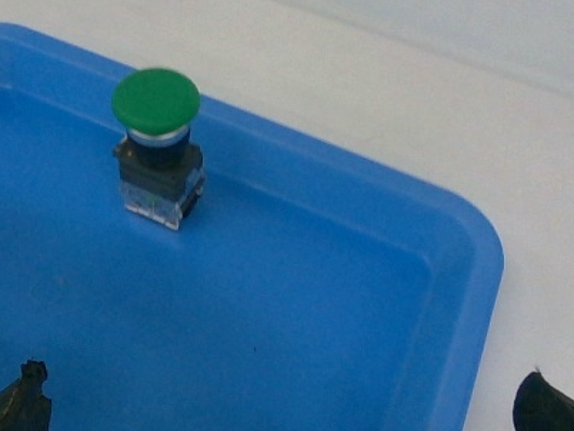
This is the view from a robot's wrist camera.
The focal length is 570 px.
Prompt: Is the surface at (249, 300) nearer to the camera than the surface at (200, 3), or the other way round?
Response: The surface at (249, 300), I think.

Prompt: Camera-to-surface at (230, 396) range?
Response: It's about 24.9 centimeters away.

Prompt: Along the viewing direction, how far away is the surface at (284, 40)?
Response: Approximately 41.4 centimeters.

